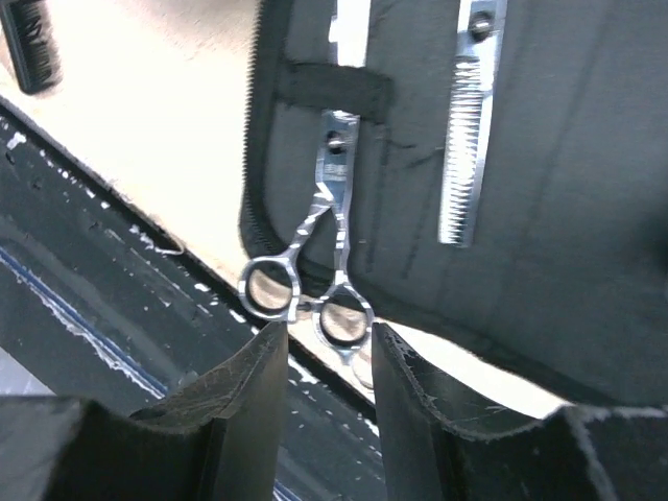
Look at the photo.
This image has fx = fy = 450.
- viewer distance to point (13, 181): 21 centimetres.
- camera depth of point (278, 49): 16 centimetres.
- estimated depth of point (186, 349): 21 centimetres.
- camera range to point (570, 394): 17 centimetres.
